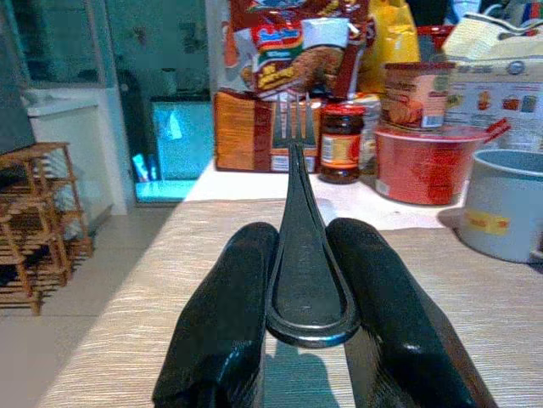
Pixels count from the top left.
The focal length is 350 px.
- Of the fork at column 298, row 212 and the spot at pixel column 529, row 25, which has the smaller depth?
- The fork at column 298, row 212
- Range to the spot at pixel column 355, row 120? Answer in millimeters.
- Roughly 460 millimeters
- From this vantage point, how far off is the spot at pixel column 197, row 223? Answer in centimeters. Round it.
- Roughly 36 centimeters
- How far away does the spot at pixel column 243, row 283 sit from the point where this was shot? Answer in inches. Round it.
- Roughly 3 inches
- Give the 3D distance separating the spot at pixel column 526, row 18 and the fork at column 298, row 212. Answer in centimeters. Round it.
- Roughly 54 centimeters
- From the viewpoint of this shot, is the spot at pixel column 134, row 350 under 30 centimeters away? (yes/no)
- Yes
